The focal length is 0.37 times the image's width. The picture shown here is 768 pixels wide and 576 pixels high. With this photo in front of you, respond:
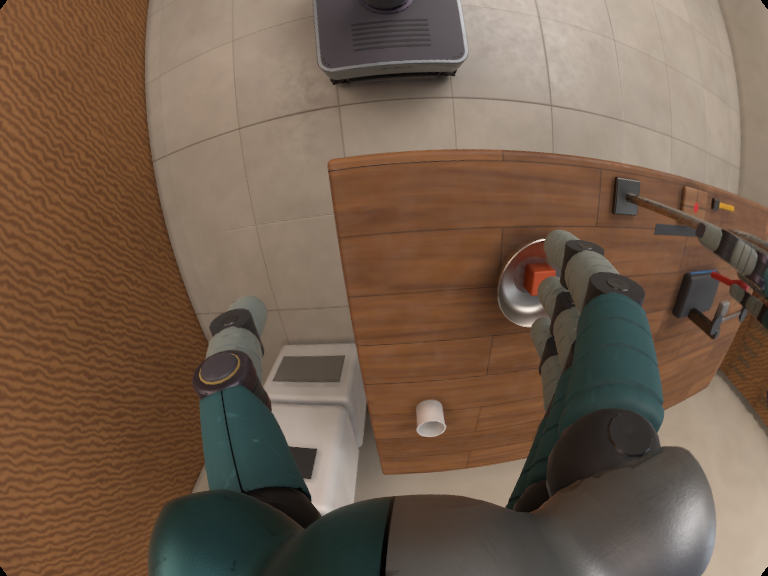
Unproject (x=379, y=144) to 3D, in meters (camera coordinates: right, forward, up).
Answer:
(-0.020, 1.148, 0.630)

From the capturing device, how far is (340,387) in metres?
1.291

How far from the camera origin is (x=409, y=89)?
102.9 cm

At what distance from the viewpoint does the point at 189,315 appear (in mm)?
1519

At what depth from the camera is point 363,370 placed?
637mm

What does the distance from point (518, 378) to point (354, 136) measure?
1124 millimetres

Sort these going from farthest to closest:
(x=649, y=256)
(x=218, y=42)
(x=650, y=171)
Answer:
(x=218, y=42) > (x=649, y=256) > (x=650, y=171)

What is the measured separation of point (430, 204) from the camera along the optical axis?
1.532ft

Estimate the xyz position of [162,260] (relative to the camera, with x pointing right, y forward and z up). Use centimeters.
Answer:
(-127.3, 129.4, 15.8)

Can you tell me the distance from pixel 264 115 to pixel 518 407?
59.90 inches

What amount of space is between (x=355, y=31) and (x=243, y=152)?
0.770 metres

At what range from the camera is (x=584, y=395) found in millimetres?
57

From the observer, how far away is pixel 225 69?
3.128 feet

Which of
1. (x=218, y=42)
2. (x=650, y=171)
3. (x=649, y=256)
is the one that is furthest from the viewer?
(x=218, y=42)

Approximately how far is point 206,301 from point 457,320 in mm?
1584

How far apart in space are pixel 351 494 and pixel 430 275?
3.662 ft

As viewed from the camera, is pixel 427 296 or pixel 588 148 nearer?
pixel 427 296

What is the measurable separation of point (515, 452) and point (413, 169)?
0.953 m

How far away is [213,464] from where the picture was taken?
0.076 m

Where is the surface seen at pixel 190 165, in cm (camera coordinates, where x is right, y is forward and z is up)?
(-102.1, 117.1, 64.6)

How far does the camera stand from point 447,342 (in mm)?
595

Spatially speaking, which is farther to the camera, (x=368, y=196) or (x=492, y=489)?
(x=492, y=489)

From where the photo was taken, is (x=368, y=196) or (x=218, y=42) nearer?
(x=368, y=196)
